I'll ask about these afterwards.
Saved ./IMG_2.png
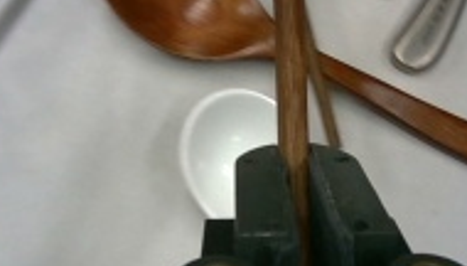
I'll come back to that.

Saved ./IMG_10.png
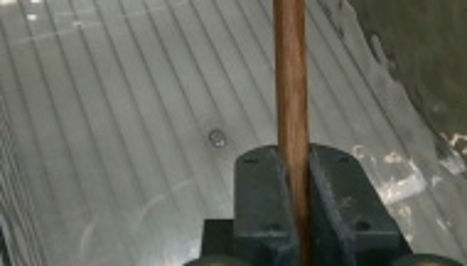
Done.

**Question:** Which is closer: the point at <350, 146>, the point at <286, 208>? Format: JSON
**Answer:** {"value": "point at <286, 208>"}

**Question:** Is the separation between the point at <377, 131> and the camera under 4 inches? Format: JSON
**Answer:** {"value": false}

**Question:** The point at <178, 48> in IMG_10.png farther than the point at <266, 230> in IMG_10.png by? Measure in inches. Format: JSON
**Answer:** {"value_in": 6.1}

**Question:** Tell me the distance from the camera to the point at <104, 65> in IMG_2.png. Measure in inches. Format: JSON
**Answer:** {"value_in": 8.0}

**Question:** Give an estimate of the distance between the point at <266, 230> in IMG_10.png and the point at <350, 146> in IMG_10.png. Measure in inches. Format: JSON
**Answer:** {"value_in": 5.9}

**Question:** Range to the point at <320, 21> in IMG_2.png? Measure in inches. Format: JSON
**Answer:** {"value_in": 8.4}

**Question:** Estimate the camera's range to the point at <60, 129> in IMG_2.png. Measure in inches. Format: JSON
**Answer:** {"value_in": 7.6}

